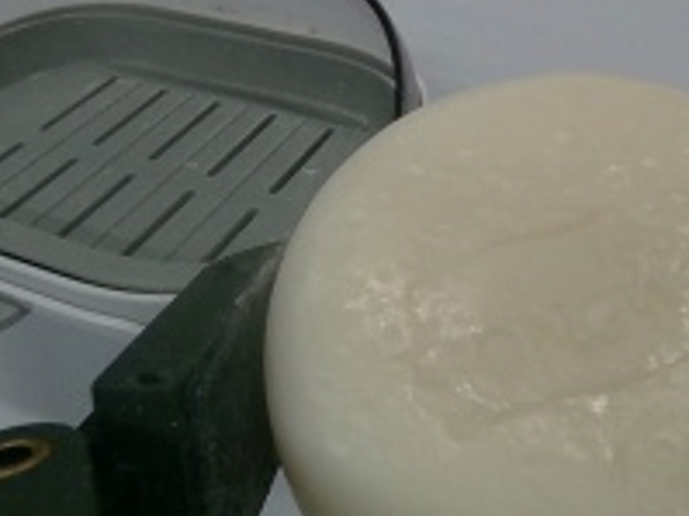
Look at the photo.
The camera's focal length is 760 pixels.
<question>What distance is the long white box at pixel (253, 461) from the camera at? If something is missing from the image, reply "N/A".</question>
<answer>N/A</answer>
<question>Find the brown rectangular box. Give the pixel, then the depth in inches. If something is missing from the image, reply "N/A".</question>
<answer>N/A</answer>
